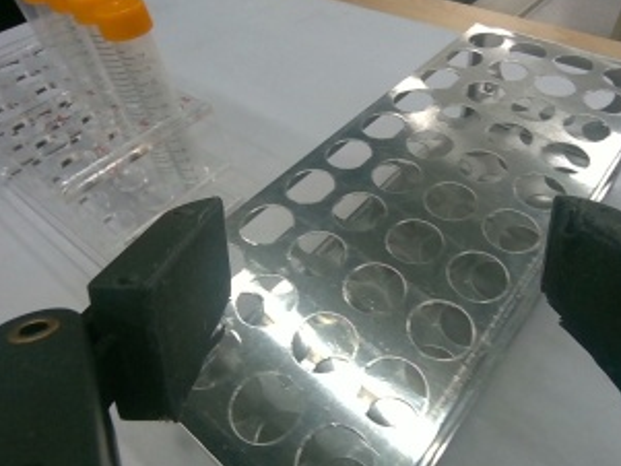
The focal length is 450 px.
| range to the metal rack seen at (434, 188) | 163 mm |
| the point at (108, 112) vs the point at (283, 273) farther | The point at (108, 112) |
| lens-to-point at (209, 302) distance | 93 mm |
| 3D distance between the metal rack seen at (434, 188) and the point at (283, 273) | 64 mm |
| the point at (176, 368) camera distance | 78 mm |
